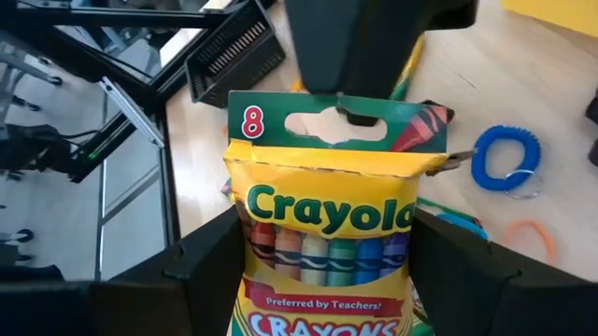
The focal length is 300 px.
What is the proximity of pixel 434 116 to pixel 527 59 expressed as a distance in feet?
0.837

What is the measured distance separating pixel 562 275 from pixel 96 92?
374.3 centimetres

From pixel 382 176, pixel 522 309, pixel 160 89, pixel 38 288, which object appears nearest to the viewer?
pixel 38 288

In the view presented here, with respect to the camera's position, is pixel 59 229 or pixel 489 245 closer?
pixel 489 245

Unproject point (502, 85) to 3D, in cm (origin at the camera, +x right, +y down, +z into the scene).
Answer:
(18.4, -7.3, 27.0)

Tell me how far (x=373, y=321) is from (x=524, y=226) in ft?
0.644

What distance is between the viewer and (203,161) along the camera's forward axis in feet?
1.528

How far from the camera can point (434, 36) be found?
326 mm

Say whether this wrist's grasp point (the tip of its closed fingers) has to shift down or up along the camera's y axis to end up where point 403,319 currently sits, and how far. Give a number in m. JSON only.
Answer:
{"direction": "down", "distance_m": 0.030}

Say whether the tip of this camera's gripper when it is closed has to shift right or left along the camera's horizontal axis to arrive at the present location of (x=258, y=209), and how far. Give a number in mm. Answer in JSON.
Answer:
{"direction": "left", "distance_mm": 22}

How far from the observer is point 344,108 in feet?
0.289

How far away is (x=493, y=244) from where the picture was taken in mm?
74

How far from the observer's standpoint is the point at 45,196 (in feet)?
10.006

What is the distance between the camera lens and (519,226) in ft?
0.739

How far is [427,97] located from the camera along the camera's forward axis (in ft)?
1.001

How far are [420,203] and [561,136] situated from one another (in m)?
0.116

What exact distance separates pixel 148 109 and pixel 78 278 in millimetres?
2171

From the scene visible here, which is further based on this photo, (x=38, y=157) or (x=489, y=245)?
(x=38, y=157)

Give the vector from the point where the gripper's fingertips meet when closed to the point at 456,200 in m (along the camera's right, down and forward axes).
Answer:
(0.124, 0.011, 0.147)

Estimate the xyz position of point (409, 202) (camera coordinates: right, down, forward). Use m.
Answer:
(0.032, 0.010, 0.087)

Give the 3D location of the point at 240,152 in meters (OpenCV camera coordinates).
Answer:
(-0.018, -0.004, 0.093)

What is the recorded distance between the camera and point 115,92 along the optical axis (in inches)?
20.87

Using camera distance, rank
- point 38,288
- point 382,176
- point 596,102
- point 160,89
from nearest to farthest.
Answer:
point 38,288 < point 382,176 < point 596,102 < point 160,89

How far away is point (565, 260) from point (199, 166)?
0.430m

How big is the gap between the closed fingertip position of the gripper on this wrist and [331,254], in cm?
2.2

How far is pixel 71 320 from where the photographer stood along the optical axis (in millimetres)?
34

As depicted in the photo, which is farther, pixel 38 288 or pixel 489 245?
pixel 489 245
